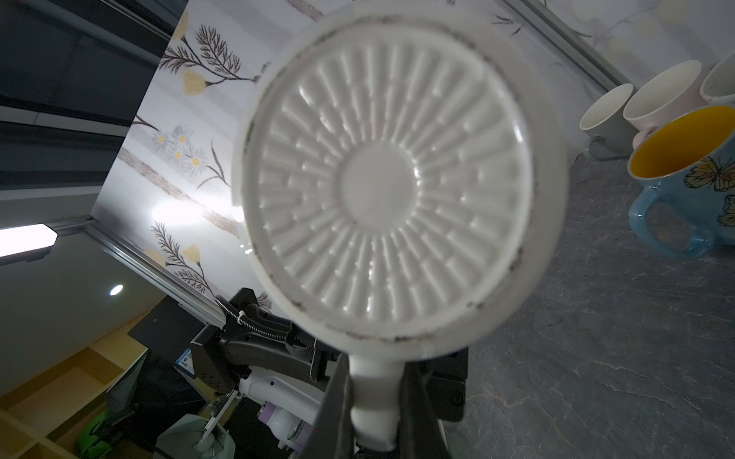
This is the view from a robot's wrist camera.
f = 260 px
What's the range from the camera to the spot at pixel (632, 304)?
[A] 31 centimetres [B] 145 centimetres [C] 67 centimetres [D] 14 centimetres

A

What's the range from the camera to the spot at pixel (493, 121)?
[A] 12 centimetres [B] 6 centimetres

B

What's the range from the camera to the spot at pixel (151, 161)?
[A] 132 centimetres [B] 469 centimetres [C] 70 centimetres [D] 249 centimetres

C

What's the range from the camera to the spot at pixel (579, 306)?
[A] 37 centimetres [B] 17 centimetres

A

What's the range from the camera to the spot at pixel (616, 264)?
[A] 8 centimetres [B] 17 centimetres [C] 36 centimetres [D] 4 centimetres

C

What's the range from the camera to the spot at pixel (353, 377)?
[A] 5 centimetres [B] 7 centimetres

B

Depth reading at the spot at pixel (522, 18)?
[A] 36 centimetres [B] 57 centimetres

B

